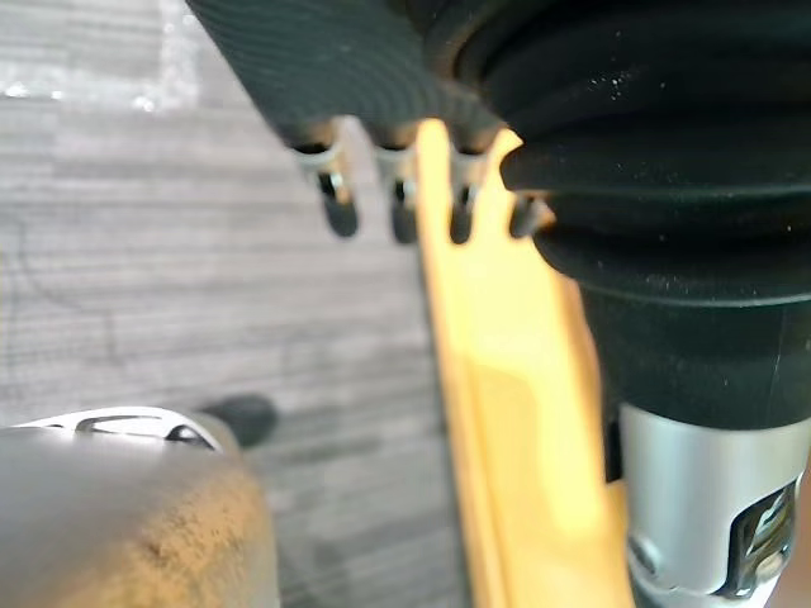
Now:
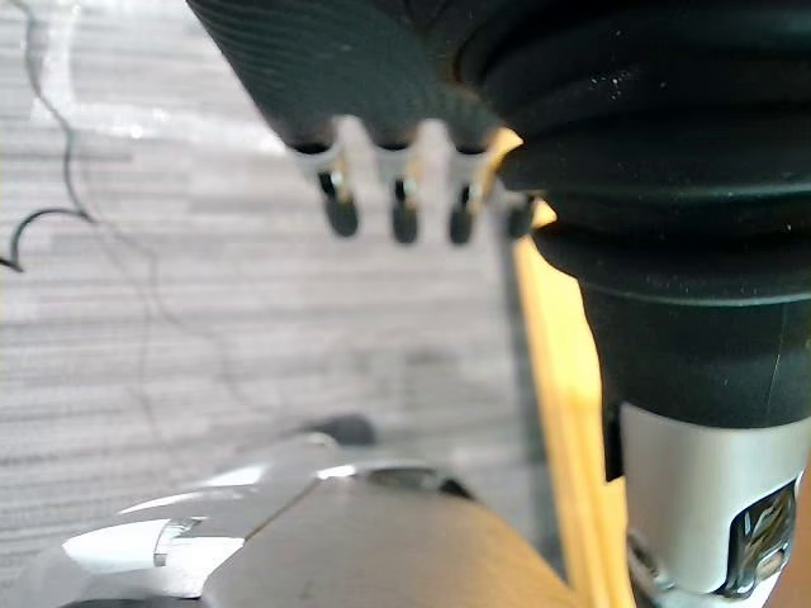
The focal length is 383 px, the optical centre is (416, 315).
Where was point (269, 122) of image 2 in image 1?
on the gripper
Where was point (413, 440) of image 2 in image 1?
[316, 419]
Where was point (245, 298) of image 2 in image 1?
[120, 273]
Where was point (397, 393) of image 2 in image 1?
[299, 372]
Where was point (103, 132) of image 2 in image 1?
out of view
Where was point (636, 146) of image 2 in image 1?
on the gripper
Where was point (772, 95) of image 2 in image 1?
on the gripper
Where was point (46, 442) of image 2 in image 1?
out of view
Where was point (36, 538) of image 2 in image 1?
out of view
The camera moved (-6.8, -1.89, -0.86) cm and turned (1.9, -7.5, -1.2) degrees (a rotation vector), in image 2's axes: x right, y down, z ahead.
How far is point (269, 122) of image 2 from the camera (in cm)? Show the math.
Same point in image 1: it moves with the camera, so can't triangulate
Depth by eye ≈ 10.0 cm
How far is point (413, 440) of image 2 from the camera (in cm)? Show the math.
Same point in image 1: (316, 419)
Lens distortion: small
With the camera's turn undone = (316, 419) rotated by (-1.9, 7.5, 1.2) degrees = (365, 428)
Shift in x = 365 - 413 = -48 px
Pixels from centre = 365 - 416 = -51 px
Depth = (focal length * move right - pixels from centre * move ahead) / shift = (383 * (-6.8) - (-51) * (-0.86)) / (-48) = (-2604.4 - 43.86) / (-48) = -2648.26 / (-48) = 55.2 cm
